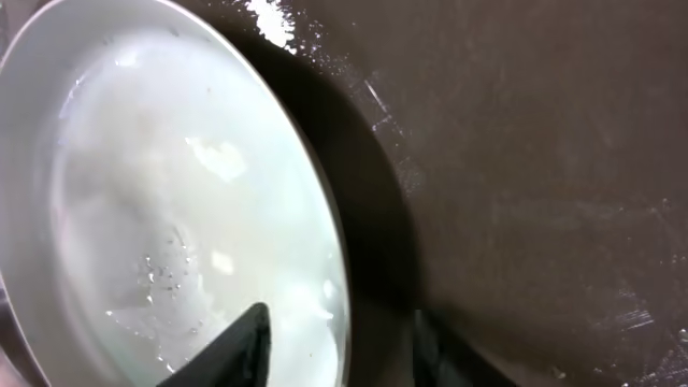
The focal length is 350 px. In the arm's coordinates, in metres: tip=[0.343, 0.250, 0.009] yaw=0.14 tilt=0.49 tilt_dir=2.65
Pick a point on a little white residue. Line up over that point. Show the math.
Little white residue: at (274, 23)
Spot straight below the gripper: (354, 304)
Error right in the image ≈ -0.030 m
Error up in the image ≈ 0.084 m
Image right, in the arm's axes = (cos(yaw), sin(yaw)) = (cos(0.14), sin(0.14)) = (0.990, 0.140)
Image up, in the arm's axes = (-sin(yaw), cos(yaw)) = (-0.140, 0.990)
Move = error right × image right + error up × image up = -0.030 × (0.990, 0.140) + 0.084 × (-0.140, 0.990) = (-0.041, 0.079) m
New position = tip + move = (0.343, 0.250) + (-0.041, 0.079) = (0.302, 0.329) m
Length of the move = √((-0.041)² + 0.079²) = 0.089 m
Already lined up (within 0.02 m)? 0.089 ≥ 0.02, so no
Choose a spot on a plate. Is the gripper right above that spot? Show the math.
Plate: at (162, 216)
Spot straight below the gripper: (354, 304)
Error right in the image ≈ -0.081 m
Error up in the image ≈ 0.019 m
Image right, in the arm's axes = (cos(yaw), sin(yaw)) = (cos(0.14), sin(0.14)) = (0.990, 0.140)
Image up, in the arm's axes = (-sin(yaw), cos(yaw)) = (-0.140, 0.990)
Move = error right × image right + error up × image up = -0.081 × (0.990, 0.140) + 0.019 × (-0.140, 0.990) = (-0.083, 0.007) m
New position = tip + move = (0.343, 0.250) + (-0.083, 0.007) = (0.260, 0.257) m
Length of the move = √((-0.083)² + 0.007²) = 0.083 m
Lined up (within 0.02 m)? 0.083 ≥ 0.02, so no
